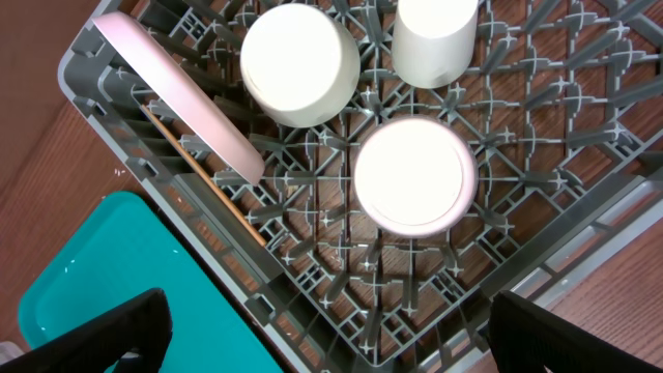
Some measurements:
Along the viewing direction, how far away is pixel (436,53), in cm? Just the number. 26.6
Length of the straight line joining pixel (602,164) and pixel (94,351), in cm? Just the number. 41.5
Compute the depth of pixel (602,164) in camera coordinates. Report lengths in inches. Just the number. 12.9
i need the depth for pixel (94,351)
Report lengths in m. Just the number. 0.066
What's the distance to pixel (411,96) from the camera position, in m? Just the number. 0.357
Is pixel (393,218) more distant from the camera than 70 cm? no
